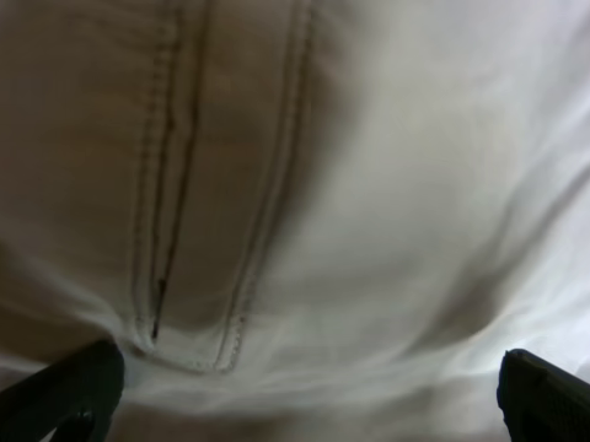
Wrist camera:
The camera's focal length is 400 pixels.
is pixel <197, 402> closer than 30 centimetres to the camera Yes.
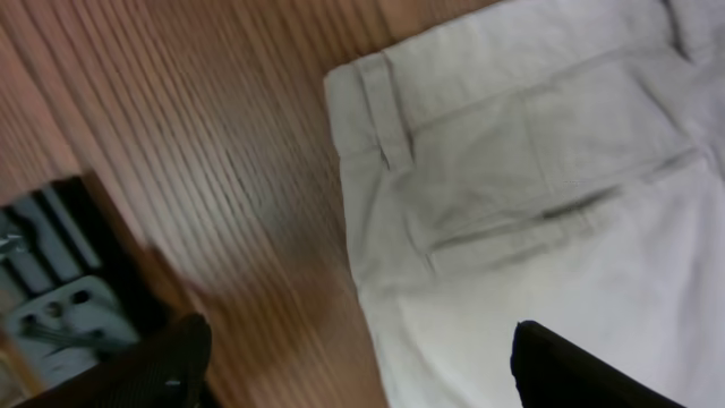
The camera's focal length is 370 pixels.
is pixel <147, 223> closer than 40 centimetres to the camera Yes.
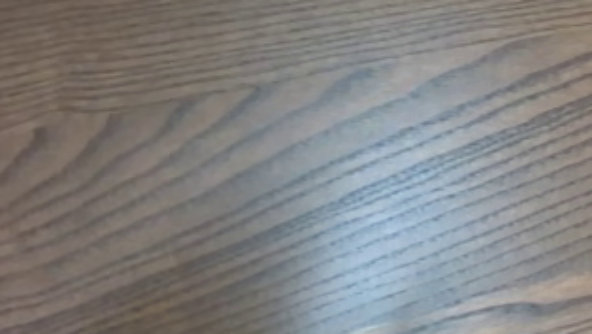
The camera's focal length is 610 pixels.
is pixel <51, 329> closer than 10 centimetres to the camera No.
